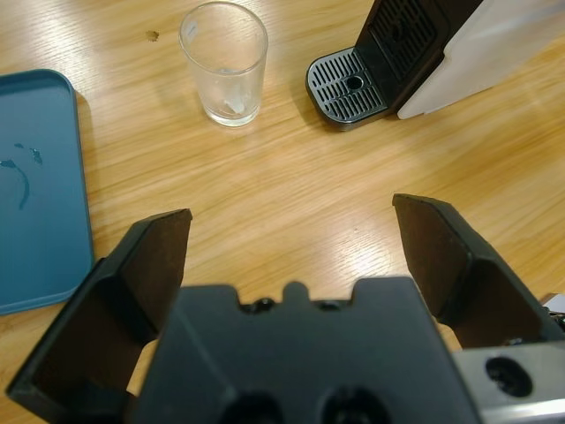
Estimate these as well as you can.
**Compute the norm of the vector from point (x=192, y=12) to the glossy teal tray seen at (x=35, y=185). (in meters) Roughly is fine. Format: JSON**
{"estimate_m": 0.22}

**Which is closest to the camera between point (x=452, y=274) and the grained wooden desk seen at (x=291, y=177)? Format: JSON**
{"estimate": "point (x=452, y=274)"}

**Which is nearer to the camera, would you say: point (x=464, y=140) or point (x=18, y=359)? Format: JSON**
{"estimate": "point (x=18, y=359)"}

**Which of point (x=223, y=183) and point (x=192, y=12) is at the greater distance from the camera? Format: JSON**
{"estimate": "point (x=223, y=183)"}

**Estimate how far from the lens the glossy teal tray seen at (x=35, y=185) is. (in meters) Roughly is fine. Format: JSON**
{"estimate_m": 0.25}

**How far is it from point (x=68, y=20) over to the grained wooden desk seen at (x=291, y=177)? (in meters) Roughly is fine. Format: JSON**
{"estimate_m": 0.31}

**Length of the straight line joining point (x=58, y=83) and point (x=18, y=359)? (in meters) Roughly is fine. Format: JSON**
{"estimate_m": 0.27}

